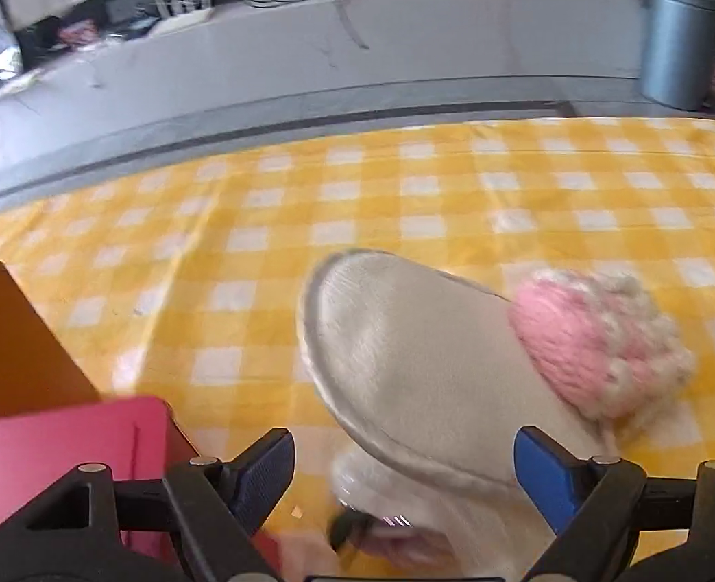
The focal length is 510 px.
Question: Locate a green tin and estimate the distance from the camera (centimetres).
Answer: This photo doesn't show any green tin.

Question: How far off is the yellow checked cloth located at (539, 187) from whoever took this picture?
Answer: 36.3 centimetres

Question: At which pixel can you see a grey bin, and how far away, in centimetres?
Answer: (680, 43), 111.2 centimetres

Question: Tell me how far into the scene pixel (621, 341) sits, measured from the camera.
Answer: 19.7 centimetres

